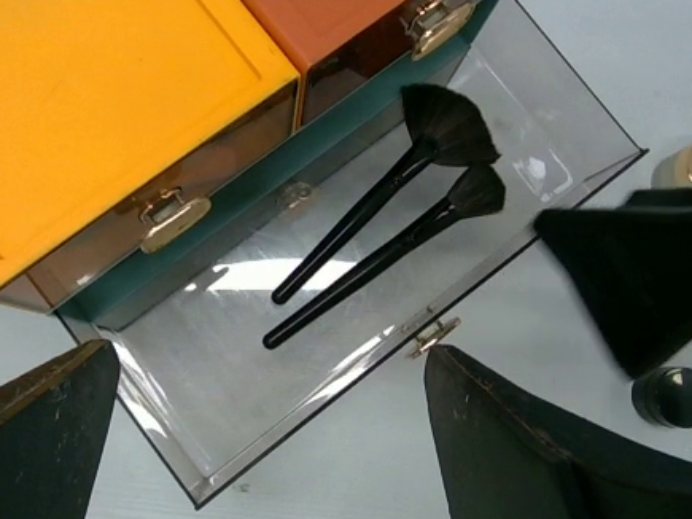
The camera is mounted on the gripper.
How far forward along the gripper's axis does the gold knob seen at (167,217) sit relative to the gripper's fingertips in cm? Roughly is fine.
approx. 12 centimetres
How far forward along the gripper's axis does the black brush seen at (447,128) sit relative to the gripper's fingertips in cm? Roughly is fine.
approx. 26 centimetres
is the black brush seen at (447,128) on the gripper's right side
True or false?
true
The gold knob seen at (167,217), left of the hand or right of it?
left
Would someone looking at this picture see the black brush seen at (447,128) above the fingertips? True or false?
true
